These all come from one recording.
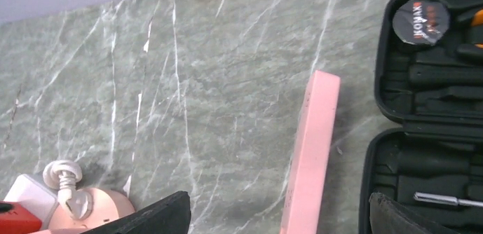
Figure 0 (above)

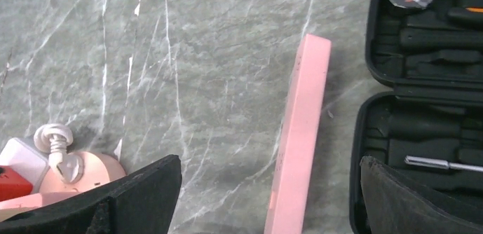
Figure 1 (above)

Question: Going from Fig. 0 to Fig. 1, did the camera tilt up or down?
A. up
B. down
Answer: B. down

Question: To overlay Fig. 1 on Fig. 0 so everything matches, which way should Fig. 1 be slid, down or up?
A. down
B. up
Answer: A. down

